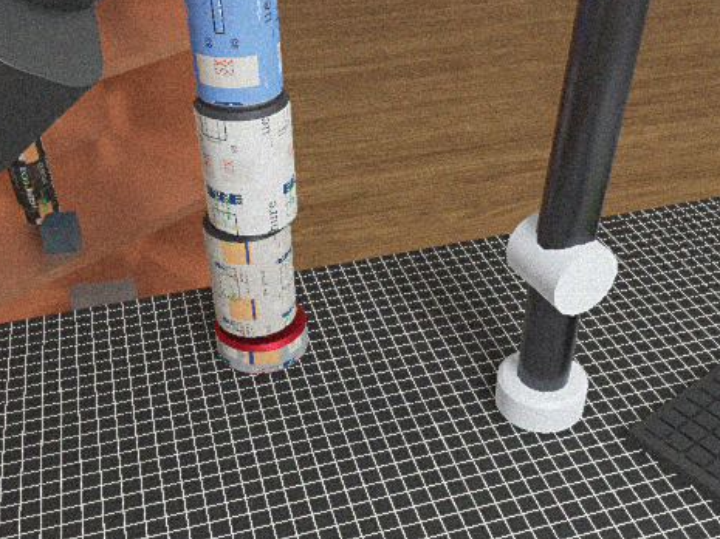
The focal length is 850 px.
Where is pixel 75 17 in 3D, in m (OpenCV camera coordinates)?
(-0.098, -0.086, 0.293)

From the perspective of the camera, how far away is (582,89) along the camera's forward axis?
1.819ft

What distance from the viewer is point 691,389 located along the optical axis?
0.728 meters

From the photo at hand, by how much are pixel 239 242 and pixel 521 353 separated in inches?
9.85

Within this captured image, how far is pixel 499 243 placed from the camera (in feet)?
3.096

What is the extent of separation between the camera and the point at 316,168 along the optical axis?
2.370 m

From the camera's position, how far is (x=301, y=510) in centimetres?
64.6

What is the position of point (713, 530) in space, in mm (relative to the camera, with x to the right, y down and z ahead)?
(263, 194, 625)

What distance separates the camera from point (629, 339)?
0.805 m

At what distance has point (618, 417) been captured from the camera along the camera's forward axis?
2.367 feet

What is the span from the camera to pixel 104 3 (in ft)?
4.094

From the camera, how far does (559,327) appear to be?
659 millimetres

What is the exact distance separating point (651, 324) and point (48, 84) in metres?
0.680

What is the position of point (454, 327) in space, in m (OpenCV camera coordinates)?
(0.092, 0.057, 0.824)
